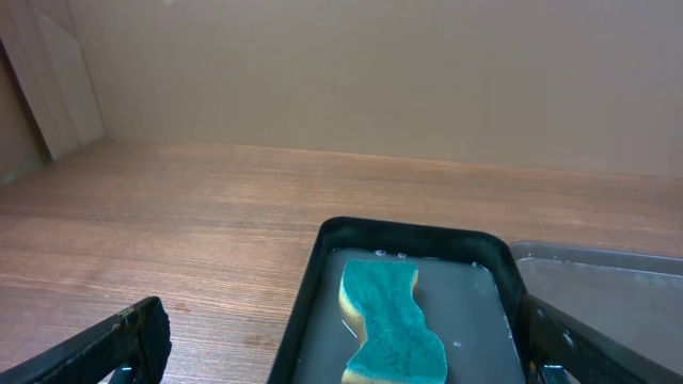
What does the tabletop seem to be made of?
The tabletop seems to be made of wood, or something with a wood-grain look.
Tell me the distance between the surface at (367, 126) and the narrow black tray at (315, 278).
Roughly 13.4 in.
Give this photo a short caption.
Teal sponge in a black tray
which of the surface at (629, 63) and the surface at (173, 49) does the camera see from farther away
The surface at (173, 49).
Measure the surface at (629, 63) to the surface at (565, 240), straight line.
Roughly 11.7 in.
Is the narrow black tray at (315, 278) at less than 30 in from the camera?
Yes.
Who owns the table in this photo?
I can't tell from the photo who owns the table.
